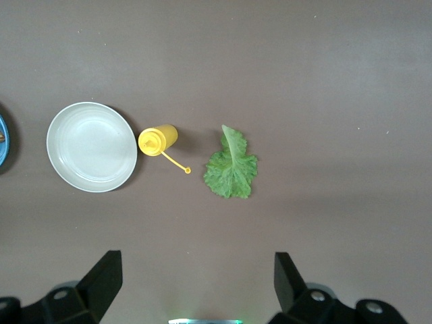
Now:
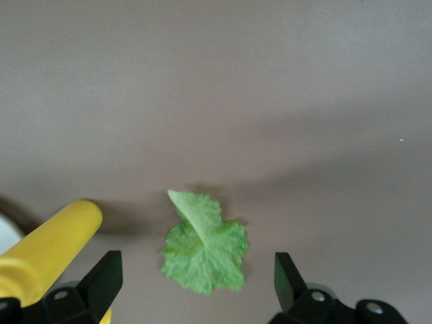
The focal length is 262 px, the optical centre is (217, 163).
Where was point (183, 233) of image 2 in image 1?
[221, 156]
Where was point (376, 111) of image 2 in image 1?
[346, 107]
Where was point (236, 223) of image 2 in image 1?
[253, 156]
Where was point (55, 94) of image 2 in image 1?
[170, 62]
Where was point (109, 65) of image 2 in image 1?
[203, 52]
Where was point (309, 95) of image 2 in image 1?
[309, 91]
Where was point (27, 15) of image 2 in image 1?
[168, 19]
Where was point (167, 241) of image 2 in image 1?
[210, 160]
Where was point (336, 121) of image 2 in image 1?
[322, 109]
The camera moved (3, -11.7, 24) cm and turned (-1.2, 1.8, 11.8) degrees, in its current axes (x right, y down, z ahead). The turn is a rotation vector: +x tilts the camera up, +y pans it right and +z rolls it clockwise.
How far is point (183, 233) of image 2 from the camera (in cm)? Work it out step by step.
In image 1: (221, 156)
Lens distortion: small
Without the rotation = (221, 156) rotated by (1.2, -1.8, -11.8) degrees = (211, 151)
Parallax in y = 151 - 233 = -82 px
Pixels from centre = 151 - 163 = -12 px
Depth = (focal length * move down - pixels from centre * move ahead) / parallax = (262 * (-11.7) - (-12) * 24) / (-82) = (-3065.4 - (-288)) / (-82) = -2777.4 / (-82) = 33.9 cm
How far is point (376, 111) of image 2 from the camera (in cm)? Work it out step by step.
In image 1: (346, 107)
Lens distortion: small
Without the rotation = (346, 107) rotated by (1.2, -1.8, -11.8) degrees = (322, 78)
Parallax in x = 322 - 376 = -54 px
Pixels from centre = 322 - 217 = 105 px
Depth = (focal length * move right - pixels from centre * move ahead) / parallax = (262 * 3 - 105 * 24) / (-54) = (786 - 2520) / (-54) = -1734 / (-54) = 32.1 cm
